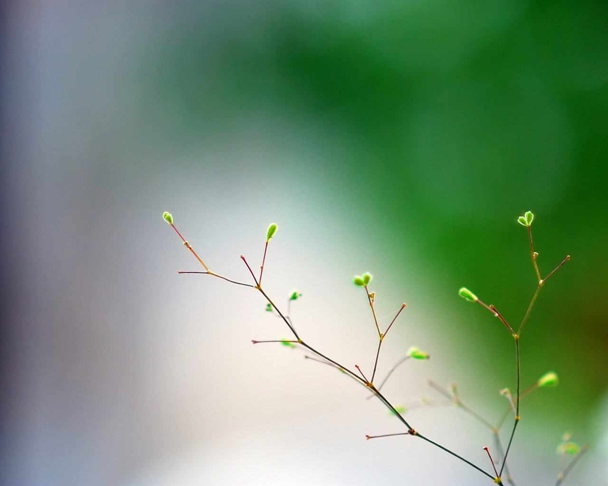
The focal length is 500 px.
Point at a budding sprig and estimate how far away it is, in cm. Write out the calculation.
Location: (517, 334)
Endpoints: (498, 475), (527, 210)
Apparent span = √((527 − 498)² + (475 − 210)²) = 267 px
Physical span ≈ 6.5 cm
Distance = focal length × physical span / apparent span = 500 × 6.5 / 267 = 12.2 cm
